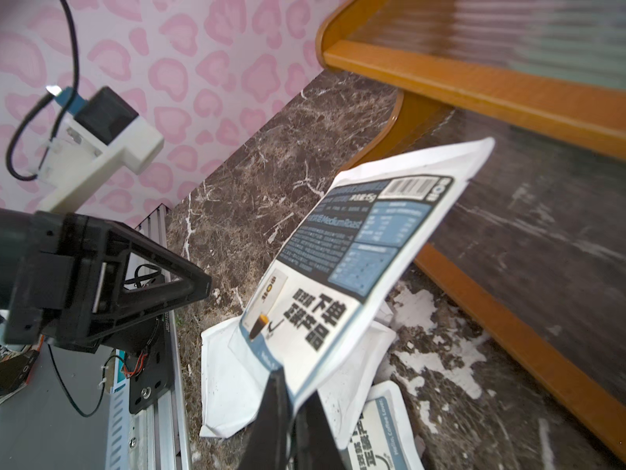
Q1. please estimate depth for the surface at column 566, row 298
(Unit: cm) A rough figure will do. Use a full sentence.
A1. The camera sees the surface at column 566, row 298 at a depth of 21 cm.

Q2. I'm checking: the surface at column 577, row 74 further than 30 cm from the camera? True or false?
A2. false

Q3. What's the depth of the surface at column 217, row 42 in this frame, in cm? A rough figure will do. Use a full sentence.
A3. The camera is separated from the surface at column 217, row 42 by 49 cm.

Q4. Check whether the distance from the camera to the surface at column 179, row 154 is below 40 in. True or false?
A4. true

